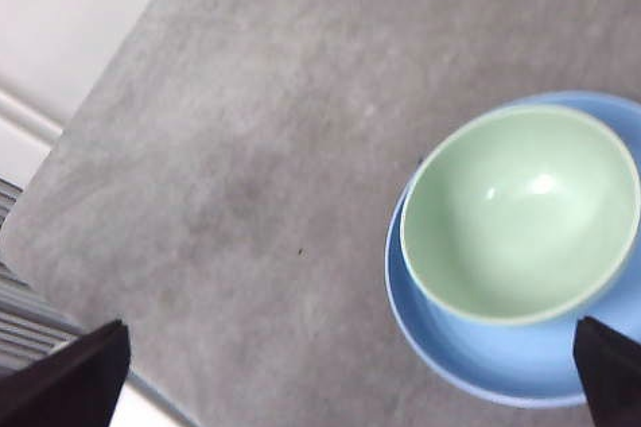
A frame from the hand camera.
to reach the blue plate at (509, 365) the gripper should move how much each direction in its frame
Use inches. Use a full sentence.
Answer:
In the tool frame, the blue plate is offset from the fingertips by 4 in to the right, 6 in down and 7 in forward.
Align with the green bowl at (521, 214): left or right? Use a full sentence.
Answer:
From the hand's current position, the green bowl is to the right.
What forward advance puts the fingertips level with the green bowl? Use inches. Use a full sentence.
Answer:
To be level with the green bowl, the gripper must still advance 10 in.
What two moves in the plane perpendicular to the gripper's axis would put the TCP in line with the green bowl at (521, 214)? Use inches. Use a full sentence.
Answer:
To line the gripper up with the green bowl at (521, 214) in its own frame, it should move 4 in to the right and 3 in down.
